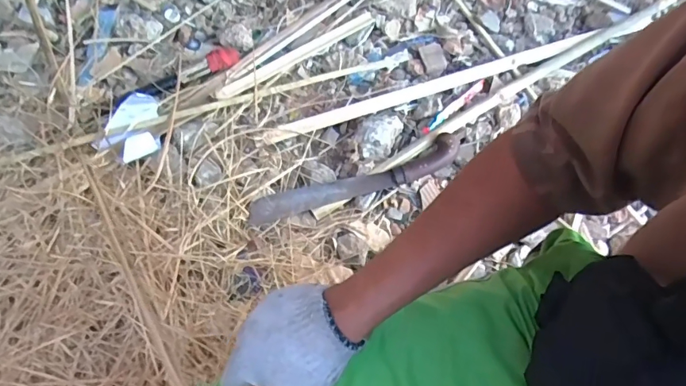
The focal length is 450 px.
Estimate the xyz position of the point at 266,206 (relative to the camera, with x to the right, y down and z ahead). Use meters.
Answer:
(-0.136, 0.023, 0.799)

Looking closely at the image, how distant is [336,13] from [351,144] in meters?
0.336

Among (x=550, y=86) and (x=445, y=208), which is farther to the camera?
(x=550, y=86)

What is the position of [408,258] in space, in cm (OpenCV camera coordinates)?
(5.7, 5.7, 39.0)

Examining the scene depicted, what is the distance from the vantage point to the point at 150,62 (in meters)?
0.958

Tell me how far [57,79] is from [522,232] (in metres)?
0.942

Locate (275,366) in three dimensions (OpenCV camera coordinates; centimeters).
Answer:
(-5.7, 14.7, 38.1)

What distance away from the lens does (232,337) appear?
692 mm

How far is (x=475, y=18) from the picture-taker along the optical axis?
101.4 centimetres

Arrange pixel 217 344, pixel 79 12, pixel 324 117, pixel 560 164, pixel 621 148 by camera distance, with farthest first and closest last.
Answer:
pixel 79 12 → pixel 324 117 → pixel 217 344 → pixel 560 164 → pixel 621 148

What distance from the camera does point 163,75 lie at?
95.0 cm

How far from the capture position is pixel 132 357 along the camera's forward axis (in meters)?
0.645

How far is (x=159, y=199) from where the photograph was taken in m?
0.801

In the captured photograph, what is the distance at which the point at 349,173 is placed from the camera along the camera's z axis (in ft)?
2.784

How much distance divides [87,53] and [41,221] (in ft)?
1.330

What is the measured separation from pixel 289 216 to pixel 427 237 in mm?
447

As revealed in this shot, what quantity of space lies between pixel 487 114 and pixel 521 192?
1.859 feet

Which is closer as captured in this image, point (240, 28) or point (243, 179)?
point (243, 179)

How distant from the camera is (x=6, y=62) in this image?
3.037 ft

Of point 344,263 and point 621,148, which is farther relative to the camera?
point 344,263

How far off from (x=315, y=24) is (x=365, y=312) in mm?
758

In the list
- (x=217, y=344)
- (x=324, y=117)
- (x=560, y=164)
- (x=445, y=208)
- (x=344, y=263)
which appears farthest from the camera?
(x=324, y=117)

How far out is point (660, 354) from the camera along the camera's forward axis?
0.199 meters
